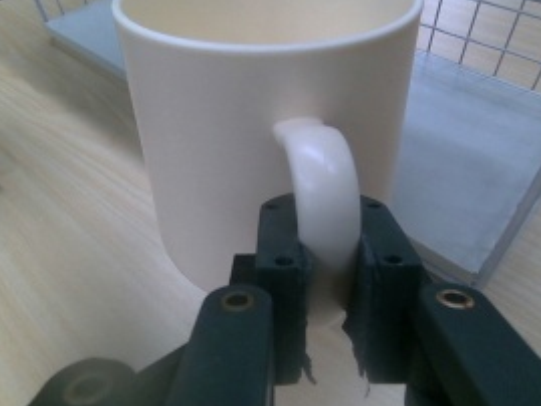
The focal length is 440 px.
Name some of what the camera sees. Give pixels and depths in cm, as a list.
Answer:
- cream mug (258, 105): 9.3 cm

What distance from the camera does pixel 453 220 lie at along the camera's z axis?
21.5 cm

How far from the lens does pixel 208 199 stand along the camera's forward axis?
0.124 metres

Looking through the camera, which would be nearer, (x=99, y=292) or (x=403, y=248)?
(x=403, y=248)

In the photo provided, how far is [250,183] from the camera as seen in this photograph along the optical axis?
0.370 feet

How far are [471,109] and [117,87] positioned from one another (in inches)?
9.99

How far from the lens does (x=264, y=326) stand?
6.5cm

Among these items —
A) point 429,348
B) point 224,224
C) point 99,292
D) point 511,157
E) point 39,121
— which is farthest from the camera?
point 39,121

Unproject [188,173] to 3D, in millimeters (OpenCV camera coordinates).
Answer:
(-22, -8, 120)

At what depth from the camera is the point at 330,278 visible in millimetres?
86

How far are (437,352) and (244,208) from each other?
0.070 meters

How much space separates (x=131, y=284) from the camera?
0.717 feet

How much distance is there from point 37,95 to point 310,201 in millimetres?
324

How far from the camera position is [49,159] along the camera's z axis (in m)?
0.285

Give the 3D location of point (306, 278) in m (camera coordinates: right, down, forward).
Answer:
(0.007, 0.014, 0.080)

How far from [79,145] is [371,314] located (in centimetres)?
26.5

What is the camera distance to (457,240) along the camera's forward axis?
0.206 metres

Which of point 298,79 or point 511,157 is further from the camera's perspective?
point 511,157
